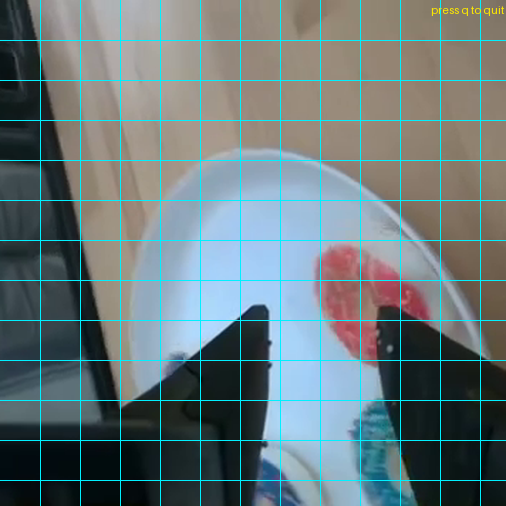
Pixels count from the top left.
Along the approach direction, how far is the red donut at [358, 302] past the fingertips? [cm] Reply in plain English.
Projected onto the approach axis, the distance from the fingertips to the red donut at [358, 302] comes to 4.4 centimeters.
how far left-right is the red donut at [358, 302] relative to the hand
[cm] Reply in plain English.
Relative to the jaws, the side-to-side position of the red donut at [358, 302] is 1.5 centimeters to the right.
